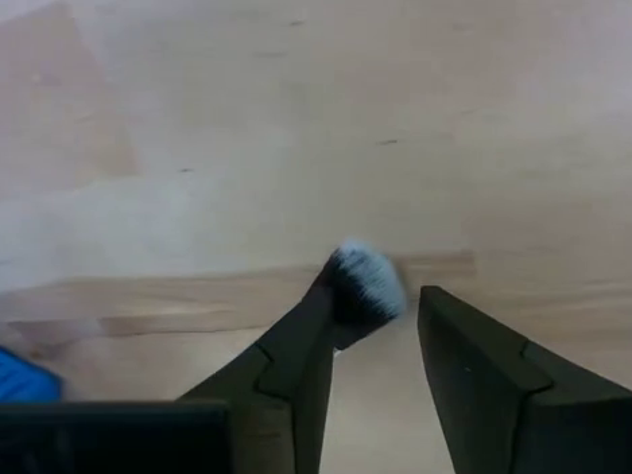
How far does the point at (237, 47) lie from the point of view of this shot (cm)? Roughly 9.4 cm.
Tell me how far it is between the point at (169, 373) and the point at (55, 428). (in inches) Roughly 4.6 in.
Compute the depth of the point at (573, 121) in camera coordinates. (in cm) Roughly 7.9 cm.
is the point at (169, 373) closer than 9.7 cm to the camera Nope.
